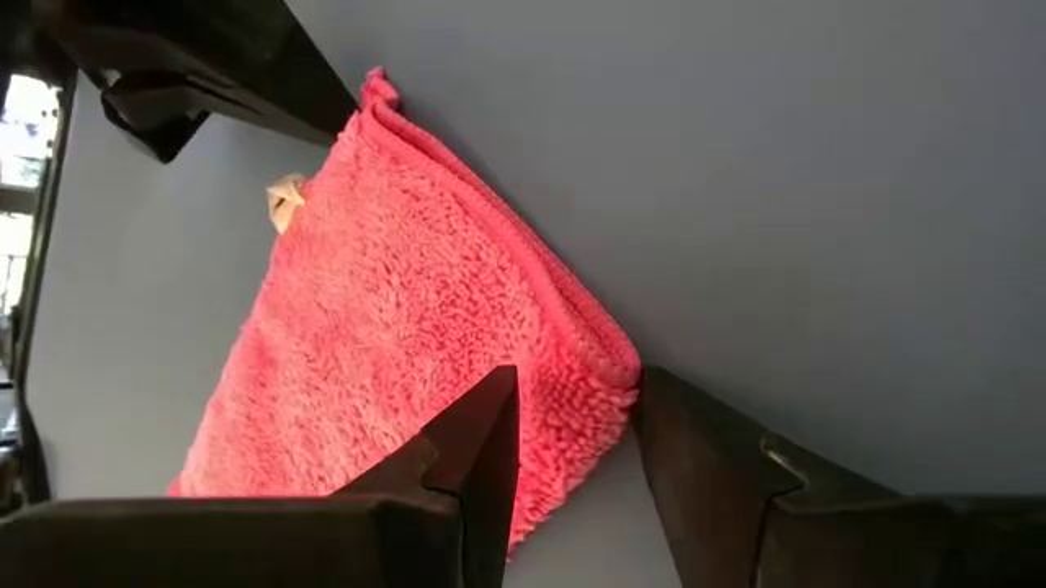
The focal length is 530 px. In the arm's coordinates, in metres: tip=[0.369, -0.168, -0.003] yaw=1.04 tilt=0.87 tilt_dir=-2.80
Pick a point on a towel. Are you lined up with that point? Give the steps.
Towel: pixel (419, 293)
Spot straight below the gripper: (576, 392)
Offset right in the image ≈ -0.045 m
Offset up in the image ≈ 0.026 m
Image right, in the arm's axes = (cos(yaw), sin(yaw)) = (cos(1.04), sin(1.04)) = (0.506, 0.862)
Image up, in the arm's axes = (-sin(yaw), cos(yaw)) = (-0.862, 0.506)
Move = offset right * image right + offset up * image up = -0.045 * (0.506, 0.862) + 0.026 * (-0.862, 0.506) = (-0.045, -0.026) m
New position = tip + move = (0.369, -0.168) + (-0.045, -0.026) = (0.324, -0.194) m
Length of the move = sqrt((-0.045)^2 + (-0.026)^2) = 0.052 m
Lined up (within 0.02 m)? 0.052 >= 0.02, so no
